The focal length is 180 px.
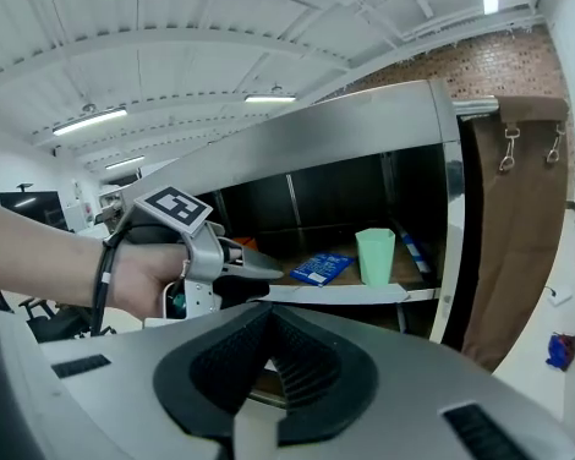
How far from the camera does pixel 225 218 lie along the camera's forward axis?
855 mm

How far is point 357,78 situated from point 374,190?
361.9 cm

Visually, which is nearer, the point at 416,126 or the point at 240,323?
the point at 240,323

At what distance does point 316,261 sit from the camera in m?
0.439

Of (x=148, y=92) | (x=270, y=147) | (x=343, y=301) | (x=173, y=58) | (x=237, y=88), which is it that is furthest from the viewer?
(x=237, y=88)

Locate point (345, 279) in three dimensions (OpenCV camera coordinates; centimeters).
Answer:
(11.6, 10.0, 35.9)

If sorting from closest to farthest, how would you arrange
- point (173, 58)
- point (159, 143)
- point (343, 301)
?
point (343, 301) → point (173, 58) → point (159, 143)

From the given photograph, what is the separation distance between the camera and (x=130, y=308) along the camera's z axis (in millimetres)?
114

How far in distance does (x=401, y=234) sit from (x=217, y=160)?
494mm

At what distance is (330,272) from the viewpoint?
1.265 feet

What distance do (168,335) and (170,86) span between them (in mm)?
3665

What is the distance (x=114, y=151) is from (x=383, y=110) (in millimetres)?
5876

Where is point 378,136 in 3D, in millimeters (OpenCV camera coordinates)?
(111, -110, 193)

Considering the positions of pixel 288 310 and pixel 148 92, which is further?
pixel 148 92

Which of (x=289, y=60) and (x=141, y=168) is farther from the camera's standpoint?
(x=141, y=168)

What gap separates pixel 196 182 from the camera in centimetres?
29.9

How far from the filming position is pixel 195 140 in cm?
471.7

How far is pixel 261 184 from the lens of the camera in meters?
0.743

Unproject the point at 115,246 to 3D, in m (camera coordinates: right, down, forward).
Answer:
(-0.147, 0.017, 0.122)

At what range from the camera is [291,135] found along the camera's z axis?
0.222 metres

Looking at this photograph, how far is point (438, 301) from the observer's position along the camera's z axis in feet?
0.820

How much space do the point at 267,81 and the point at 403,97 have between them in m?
3.914

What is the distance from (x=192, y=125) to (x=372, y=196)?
189.74 inches
